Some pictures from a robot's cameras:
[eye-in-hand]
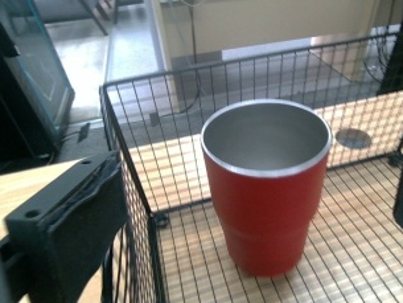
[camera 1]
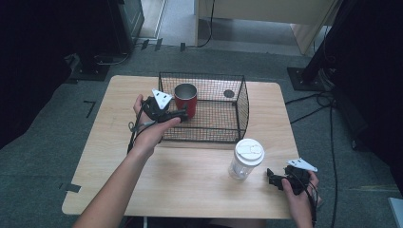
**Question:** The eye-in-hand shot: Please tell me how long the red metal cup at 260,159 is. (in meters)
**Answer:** 0.147m

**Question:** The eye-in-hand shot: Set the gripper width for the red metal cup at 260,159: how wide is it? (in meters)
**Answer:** 0.071m

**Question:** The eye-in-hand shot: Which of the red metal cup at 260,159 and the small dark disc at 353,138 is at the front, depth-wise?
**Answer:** the red metal cup

